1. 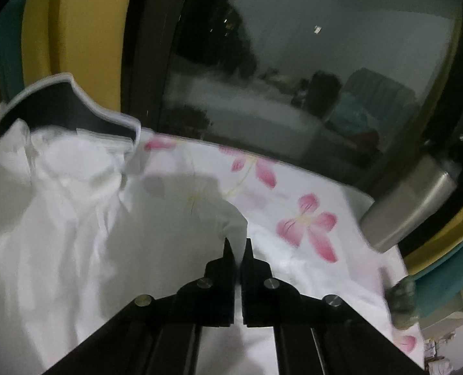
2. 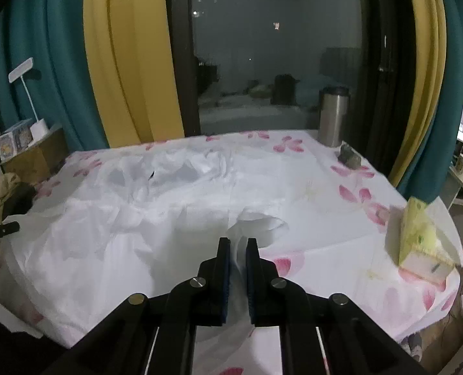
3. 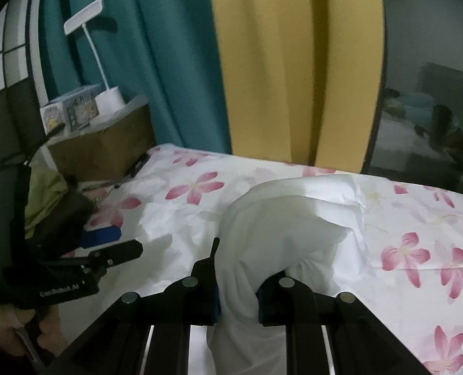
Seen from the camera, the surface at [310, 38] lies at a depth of 233 millimeters.
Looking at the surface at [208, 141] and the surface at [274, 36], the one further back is the surface at [208, 141].
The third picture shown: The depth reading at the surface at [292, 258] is 92 millimeters.
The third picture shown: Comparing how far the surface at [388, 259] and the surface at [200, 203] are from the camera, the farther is the surface at [200, 203].
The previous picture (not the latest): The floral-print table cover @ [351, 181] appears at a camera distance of 344 millimeters.
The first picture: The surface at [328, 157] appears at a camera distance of 612 millimeters.
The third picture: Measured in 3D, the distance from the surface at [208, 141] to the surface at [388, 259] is 402 millimeters.
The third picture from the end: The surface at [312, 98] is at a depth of 491 millimeters.
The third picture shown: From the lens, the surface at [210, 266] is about 90 millimeters away.
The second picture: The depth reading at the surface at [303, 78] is 732 millimeters.
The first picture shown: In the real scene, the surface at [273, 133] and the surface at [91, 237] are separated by 511 millimeters, point to point.
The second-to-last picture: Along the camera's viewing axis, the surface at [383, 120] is 645 millimeters out.
